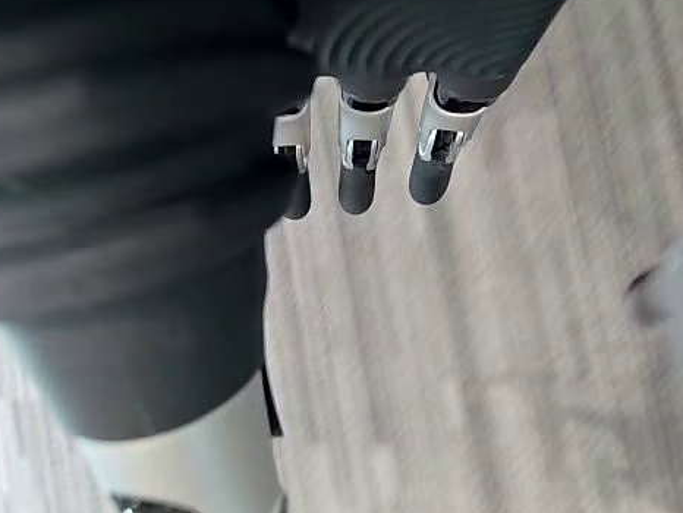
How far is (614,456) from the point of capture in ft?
1.838

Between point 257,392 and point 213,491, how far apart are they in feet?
0.049

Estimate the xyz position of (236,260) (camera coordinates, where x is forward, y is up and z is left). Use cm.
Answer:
(6.2, -0.1, 1.5)

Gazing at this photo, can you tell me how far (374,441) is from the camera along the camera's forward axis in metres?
0.704

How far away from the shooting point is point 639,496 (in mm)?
552

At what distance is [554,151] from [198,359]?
589mm

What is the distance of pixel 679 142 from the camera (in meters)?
0.506

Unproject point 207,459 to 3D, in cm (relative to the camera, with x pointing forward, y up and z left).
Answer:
(6.4, -2.9, 2.0)

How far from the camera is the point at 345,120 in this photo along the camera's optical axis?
0.514 feet

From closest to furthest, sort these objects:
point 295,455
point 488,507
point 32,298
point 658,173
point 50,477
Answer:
1. point 32,298
2. point 658,173
3. point 488,507
4. point 295,455
5. point 50,477

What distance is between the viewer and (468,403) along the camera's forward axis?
24.97 inches

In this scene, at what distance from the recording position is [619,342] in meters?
0.547

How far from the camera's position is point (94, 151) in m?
0.045

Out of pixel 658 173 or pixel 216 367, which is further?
pixel 658 173

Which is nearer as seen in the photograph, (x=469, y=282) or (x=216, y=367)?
(x=216, y=367)

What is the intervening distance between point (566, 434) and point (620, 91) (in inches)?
16.63

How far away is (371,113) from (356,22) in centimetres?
7.4

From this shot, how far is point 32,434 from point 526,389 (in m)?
1.208

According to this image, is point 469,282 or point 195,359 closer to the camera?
point 195,359

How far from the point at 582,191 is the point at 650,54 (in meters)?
0.165

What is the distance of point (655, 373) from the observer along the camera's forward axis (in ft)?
1.752

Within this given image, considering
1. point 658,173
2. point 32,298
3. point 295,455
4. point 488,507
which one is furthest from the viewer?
point 295,455

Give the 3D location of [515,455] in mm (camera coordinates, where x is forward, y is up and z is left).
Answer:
(613, -265, -231)
